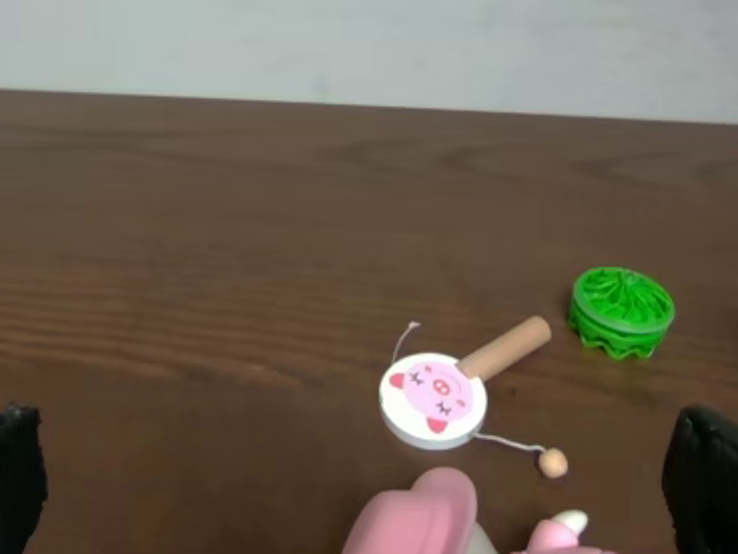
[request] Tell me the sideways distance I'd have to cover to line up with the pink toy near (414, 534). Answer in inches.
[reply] 0.8 in right, roughly.
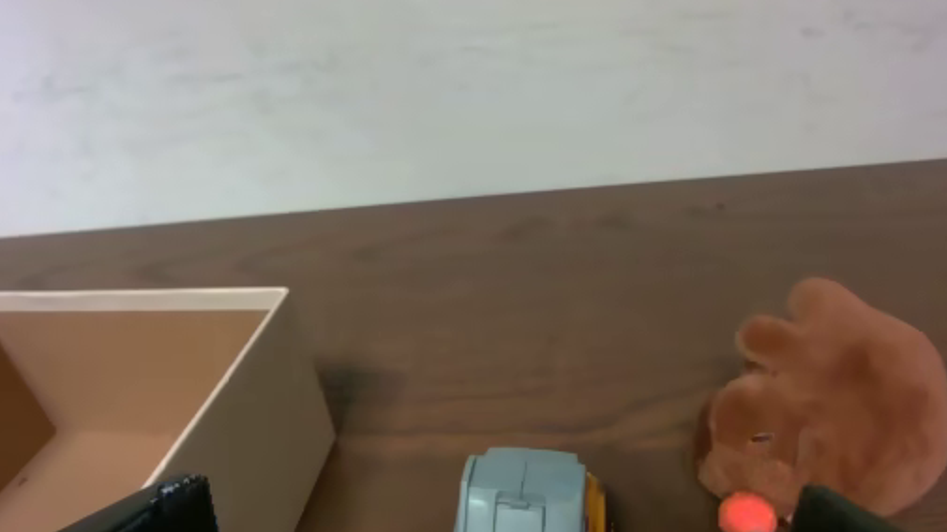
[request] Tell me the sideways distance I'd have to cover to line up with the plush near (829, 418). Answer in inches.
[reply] 5.3 in right, roughly.
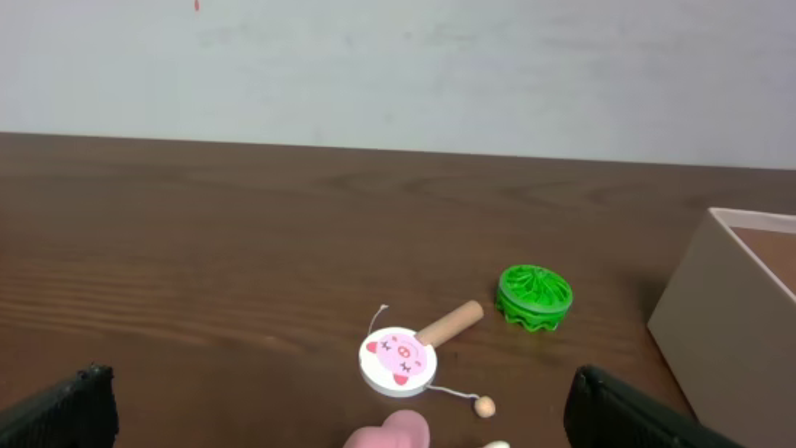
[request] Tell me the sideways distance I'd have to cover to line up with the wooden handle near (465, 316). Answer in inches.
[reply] 3.6 in right, roughly.
